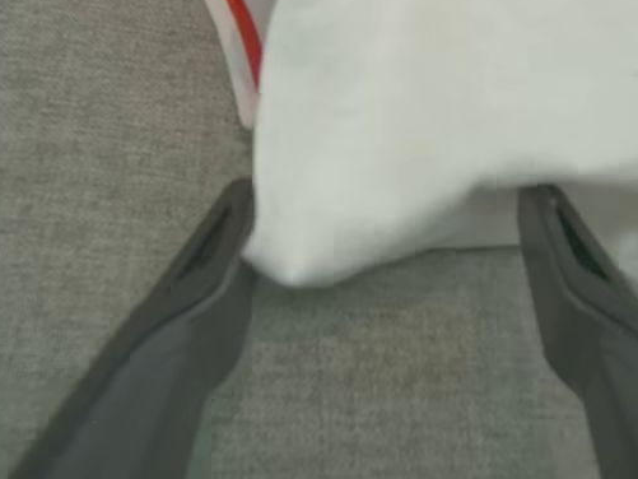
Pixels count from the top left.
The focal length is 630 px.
- Give me the range from the camera to the white sleeve at [501, 71].
- 96mm.
- How far away does pixel [259, 455] sit from the point where this was shot?
- 98mm.
- Is pixel [19, 0] nearer the camera than pixel [427, 119], or is it the reverse?
- Pixel [427, 119].
